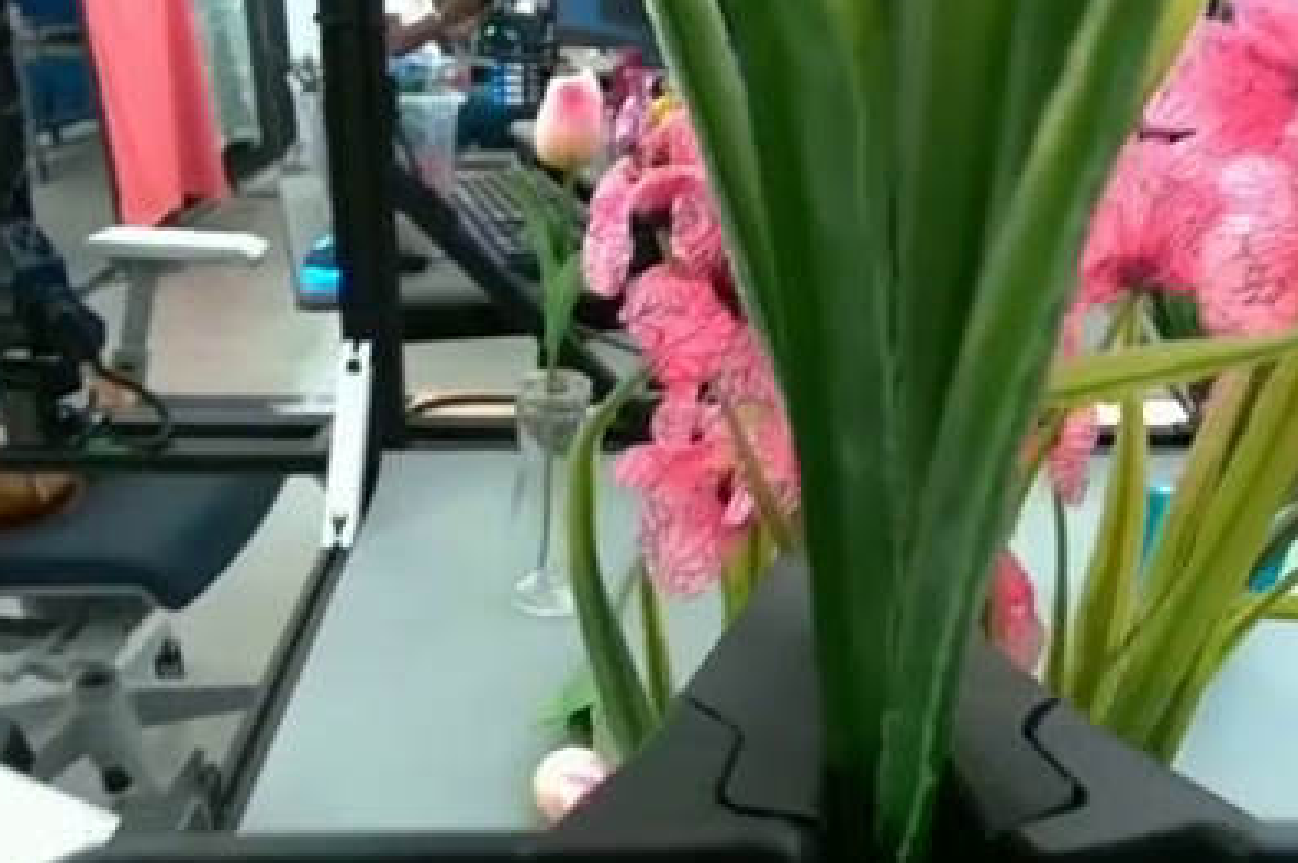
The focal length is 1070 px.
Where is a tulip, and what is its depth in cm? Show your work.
Position in the image: (571, 113)
Edges: (569, 77), (569, 172)
Apparent size = 172 − 77 = 95 px
Real size ≈ 4.3 cm
Distance = focal length × real size ÷ apparent size = 1070 × 4.3 ÷ 95 = 48.4 cm
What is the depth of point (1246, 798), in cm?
54.5
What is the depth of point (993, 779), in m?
0.064
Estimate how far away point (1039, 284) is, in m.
0.072
